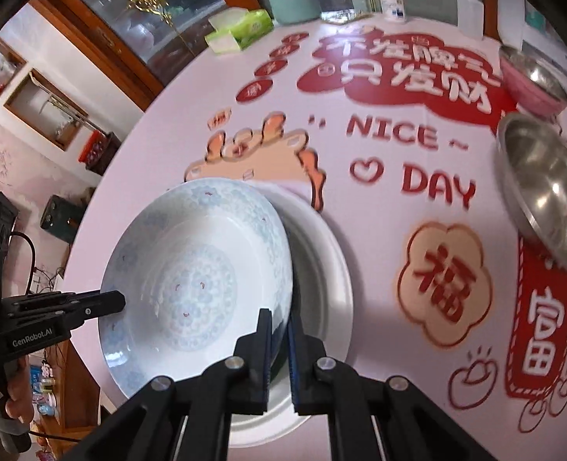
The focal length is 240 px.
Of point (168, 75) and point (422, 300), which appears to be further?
point (168, 75)

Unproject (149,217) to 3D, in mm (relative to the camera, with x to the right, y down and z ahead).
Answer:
(-119, -14, 187)

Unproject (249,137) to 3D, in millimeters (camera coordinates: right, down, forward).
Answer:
(-38, -108, 258)

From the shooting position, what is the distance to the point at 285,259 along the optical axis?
0.409ft

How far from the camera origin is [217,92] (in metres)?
0.34

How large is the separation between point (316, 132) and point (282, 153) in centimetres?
4.2

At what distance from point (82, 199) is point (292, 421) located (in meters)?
1.63

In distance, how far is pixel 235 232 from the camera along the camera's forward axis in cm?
16.8

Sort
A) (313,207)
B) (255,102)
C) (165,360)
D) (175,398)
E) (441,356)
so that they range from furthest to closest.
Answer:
(255,102)
(313,207)
(165,360)
(441,356)
(175,398)

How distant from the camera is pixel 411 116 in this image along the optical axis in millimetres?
204

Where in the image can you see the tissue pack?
[240,28]

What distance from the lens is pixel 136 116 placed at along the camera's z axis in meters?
1.17

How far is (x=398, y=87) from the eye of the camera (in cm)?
22.6

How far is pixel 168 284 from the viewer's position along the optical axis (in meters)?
0.17

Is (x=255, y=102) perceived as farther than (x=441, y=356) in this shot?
Yes

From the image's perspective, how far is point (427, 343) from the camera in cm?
12.7

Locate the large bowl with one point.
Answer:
(545, 180)

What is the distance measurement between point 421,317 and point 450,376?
52 millimetres

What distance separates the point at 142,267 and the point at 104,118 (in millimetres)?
1622
